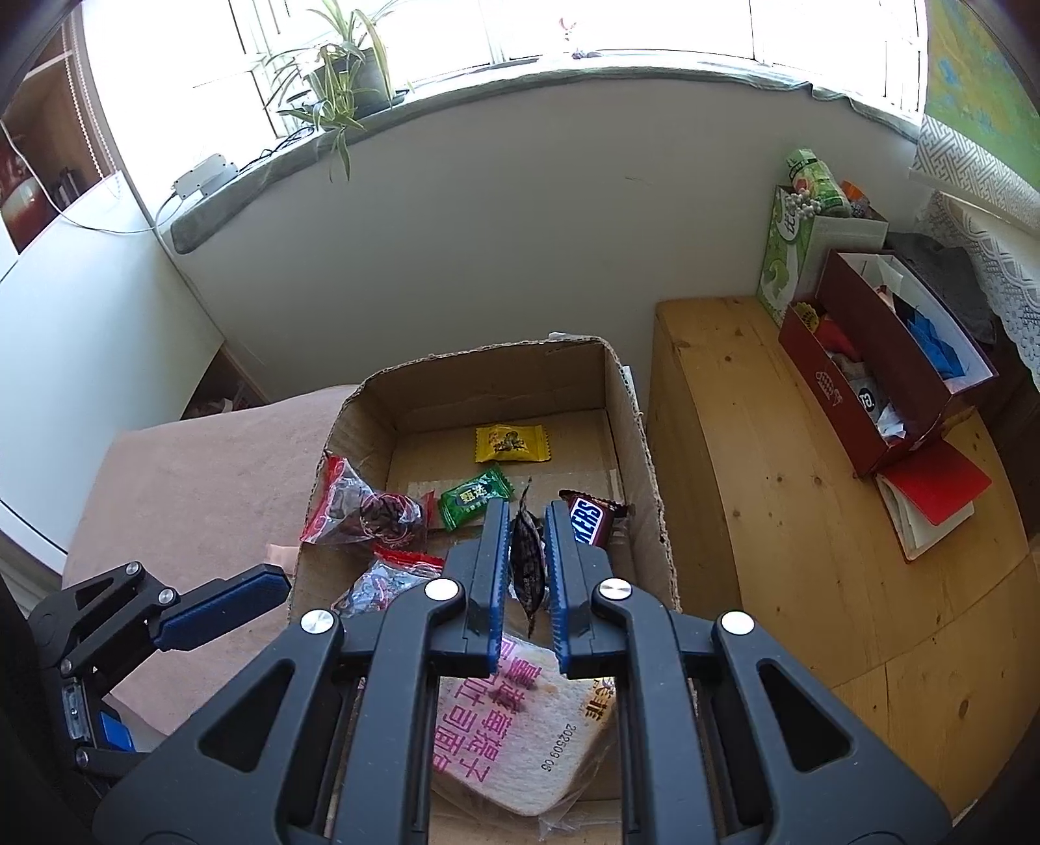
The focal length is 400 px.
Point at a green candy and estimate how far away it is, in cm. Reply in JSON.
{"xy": [472, 502], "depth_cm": 23.4}
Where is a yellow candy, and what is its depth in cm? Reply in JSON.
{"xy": [511, 444], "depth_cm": 25.4}
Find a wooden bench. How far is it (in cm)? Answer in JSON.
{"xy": [779, 520], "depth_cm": 43.2}
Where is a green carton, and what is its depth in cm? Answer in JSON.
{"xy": [789, 254], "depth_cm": 53.1}
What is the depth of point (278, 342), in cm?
78.0
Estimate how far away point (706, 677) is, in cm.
6.2
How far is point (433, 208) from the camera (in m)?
0.576
